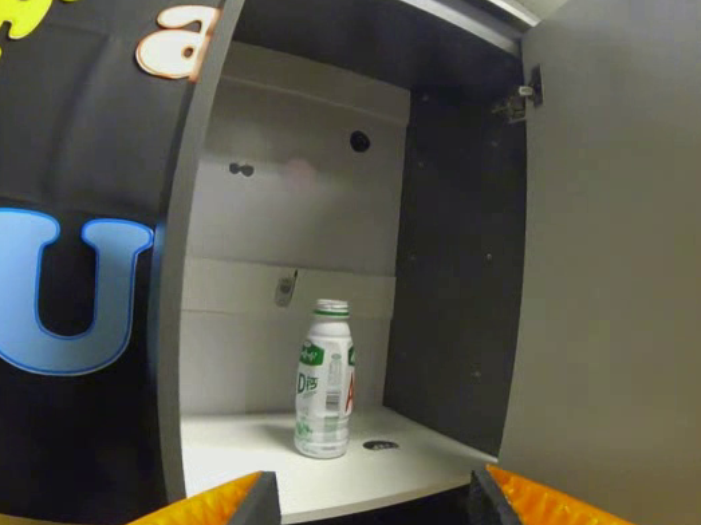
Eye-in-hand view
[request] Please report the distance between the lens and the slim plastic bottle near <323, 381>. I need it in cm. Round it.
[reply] About 45 centimeters.
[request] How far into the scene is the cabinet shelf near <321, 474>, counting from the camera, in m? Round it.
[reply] I'd say 0.40 meters.
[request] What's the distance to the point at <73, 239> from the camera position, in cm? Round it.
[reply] 60 centimeters, roughly.
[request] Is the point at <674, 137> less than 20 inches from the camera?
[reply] Yes
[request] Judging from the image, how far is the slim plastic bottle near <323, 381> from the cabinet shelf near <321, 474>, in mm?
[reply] Roughly 119 millimeters in a straight line.
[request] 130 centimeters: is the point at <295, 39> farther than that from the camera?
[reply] No
